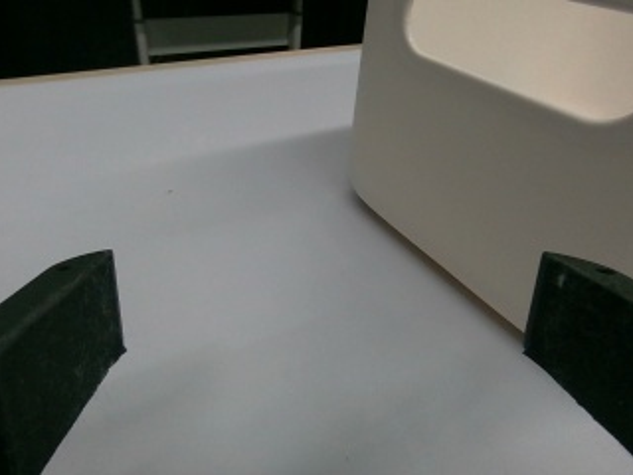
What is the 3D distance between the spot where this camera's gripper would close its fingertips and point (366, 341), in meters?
0.072

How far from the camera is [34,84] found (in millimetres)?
339

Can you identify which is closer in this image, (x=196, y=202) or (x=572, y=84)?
(x=196, y=202)

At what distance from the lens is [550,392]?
0.164m

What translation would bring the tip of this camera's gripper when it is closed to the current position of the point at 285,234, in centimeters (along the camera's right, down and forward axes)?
(-1.7, -0.9, 10.8)

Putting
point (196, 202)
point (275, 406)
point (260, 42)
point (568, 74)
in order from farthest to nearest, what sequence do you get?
point (260, 42) → point (568, 74) → point (196, 202) → point (275, 406)

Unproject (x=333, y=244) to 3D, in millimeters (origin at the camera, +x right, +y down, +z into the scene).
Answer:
(8, 3, 219)

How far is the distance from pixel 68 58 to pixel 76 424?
1135 millimetres

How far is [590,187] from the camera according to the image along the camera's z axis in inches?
5.09

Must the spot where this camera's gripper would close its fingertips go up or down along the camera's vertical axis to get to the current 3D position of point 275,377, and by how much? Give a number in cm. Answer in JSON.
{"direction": "down", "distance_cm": 4.4}

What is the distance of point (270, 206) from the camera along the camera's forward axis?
23.9 cm

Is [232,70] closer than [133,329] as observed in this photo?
No

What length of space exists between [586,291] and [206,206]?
0.190 meters

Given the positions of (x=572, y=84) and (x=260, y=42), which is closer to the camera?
(x=572, y=84)

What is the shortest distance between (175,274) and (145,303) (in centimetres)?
2.0

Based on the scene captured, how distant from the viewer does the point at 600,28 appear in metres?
0.301

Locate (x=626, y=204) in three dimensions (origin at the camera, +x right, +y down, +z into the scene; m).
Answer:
(0.084, -0.009, 0.123)

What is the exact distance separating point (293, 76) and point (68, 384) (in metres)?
0.364

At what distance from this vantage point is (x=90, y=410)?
139 millimetres

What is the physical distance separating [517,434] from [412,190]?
10.3 cm

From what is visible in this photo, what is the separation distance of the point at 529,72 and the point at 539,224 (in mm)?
203

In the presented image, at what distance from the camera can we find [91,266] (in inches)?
3.23

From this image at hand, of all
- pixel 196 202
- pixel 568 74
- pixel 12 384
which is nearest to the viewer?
pixel 12 384

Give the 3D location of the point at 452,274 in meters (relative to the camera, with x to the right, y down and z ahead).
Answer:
(0.064, 0.017, 0.210)

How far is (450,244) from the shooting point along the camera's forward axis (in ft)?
0.626

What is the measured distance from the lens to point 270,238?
0.716 ft

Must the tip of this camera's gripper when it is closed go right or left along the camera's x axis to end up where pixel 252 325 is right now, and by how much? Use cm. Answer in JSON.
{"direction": "left", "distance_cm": 2.8}
